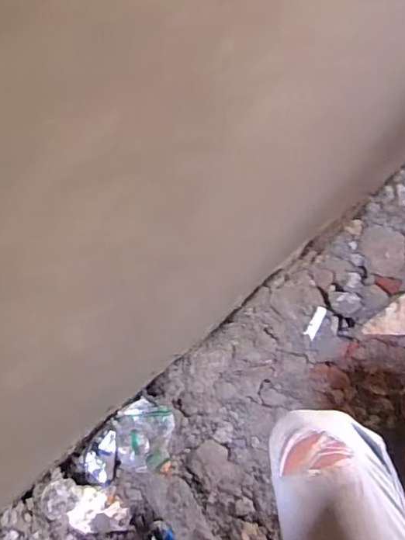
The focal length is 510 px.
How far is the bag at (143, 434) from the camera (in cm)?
90.2
